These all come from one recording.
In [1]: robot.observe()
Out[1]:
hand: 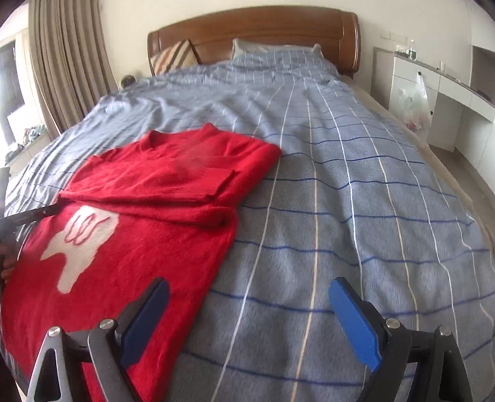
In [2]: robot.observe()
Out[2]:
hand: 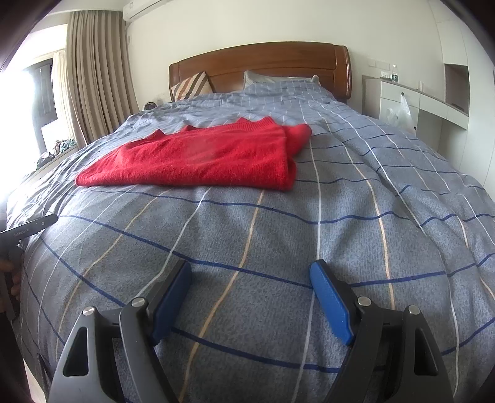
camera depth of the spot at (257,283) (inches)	3.7
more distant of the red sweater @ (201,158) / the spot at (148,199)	red sweater @ (201,158)
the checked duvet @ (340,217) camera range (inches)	4.6
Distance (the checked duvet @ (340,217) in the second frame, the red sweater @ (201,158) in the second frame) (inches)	5.7
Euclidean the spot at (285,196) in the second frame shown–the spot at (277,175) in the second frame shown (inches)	0.8
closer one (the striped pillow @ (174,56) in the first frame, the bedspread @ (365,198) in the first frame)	bedspread
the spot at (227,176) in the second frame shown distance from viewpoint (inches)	6.4
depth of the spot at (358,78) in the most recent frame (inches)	49.9
